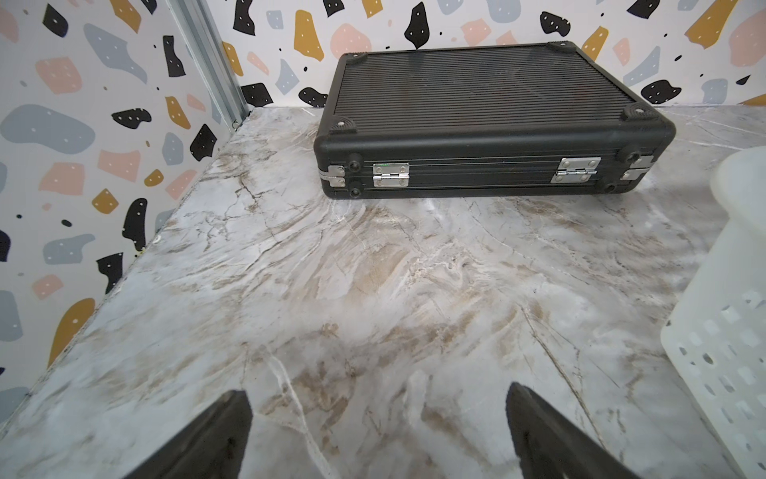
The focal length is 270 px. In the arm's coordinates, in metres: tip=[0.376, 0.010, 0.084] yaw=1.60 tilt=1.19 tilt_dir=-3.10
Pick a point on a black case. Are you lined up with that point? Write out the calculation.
Black case: at (476, 103)
Going straight down, the gripper lands at: (386, 437)
Error right in the picture: about 0.092 m
Error up in the picture: about 0.234 m
Picture right, in the arm's axes = (cos(yaw), sin(yaw)) = (cos(1.60), sin(1.60)) = (-0.029, 1.000)
Picture up, in the arm's axes = (-sin(yaw), cos(yaw)) = (-1.000, -0.029)
Move = error right * picture right + error up * picture up = 0.092 * (-0.029, 1.000) + 0.234 * (-1.000, -0.029) = (-0.237, 0.085) m
Target = tip + move = (0.376, 0.010) + (-0.237, 0.085) = (0.139, 0.095) m
Distance to move = sqrt((-0.237)^2 + 0.085^2) = 0.252 m
Lined up (within 0.02 m)? 0.252 >= 0.02, so no
